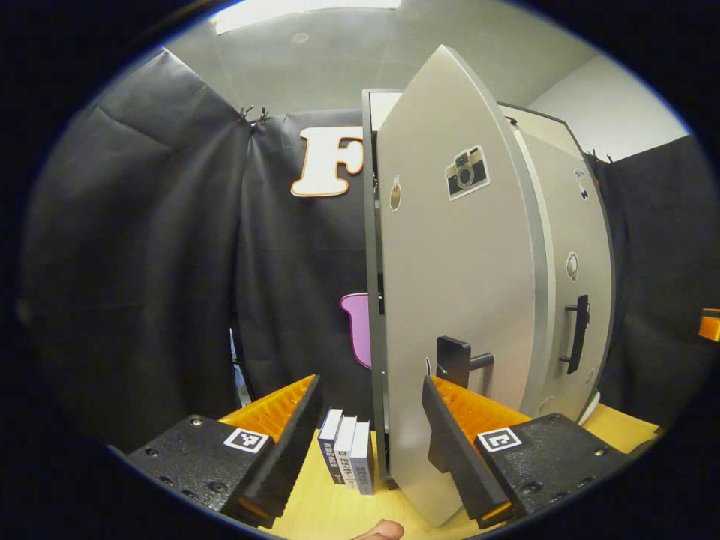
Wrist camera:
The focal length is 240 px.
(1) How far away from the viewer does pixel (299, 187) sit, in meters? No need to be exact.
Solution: 0.69 m
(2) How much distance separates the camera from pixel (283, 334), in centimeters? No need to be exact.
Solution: 69 cm
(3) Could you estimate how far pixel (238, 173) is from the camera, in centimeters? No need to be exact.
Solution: 65 cm
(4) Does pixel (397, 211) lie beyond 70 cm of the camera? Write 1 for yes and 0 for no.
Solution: 0
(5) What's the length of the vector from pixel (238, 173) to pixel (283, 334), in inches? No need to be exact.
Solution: 24 in
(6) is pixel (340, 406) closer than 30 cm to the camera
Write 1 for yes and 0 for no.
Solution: 0
